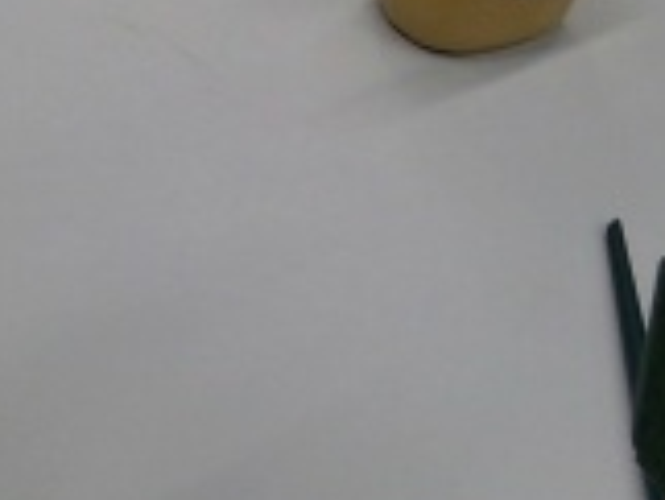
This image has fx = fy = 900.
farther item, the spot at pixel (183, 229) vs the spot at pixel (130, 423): spot at pixel (183, 229)
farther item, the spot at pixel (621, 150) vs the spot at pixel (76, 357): spot at pixel (621, 150)
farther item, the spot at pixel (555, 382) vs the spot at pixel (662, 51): spot at pixel (662, 51)
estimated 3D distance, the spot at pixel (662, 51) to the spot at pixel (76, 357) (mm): 278
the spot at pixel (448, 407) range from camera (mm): 258
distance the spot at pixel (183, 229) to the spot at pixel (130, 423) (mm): 77
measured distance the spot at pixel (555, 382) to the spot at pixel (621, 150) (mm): 115
